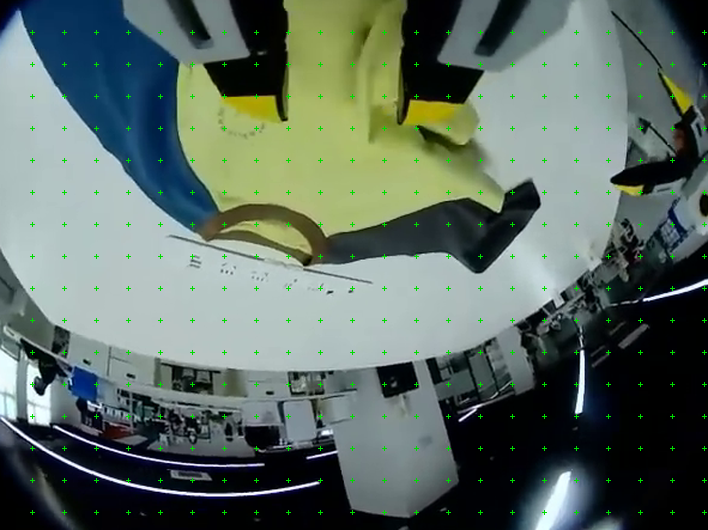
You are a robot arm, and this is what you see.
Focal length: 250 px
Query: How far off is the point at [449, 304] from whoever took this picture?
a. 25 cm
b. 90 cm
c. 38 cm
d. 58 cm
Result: d
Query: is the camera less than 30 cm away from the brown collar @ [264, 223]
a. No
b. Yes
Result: b
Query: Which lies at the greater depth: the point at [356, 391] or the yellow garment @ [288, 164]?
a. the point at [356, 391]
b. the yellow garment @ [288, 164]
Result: a
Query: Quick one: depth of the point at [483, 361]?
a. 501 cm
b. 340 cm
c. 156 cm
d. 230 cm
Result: a
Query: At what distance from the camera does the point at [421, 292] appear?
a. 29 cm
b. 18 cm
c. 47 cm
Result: c
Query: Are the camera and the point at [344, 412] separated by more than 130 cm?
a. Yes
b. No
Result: a
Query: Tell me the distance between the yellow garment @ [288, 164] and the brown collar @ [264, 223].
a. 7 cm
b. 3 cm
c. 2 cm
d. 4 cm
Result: a
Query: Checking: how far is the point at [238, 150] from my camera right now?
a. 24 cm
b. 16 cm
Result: b
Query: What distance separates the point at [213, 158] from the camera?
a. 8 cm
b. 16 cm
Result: b
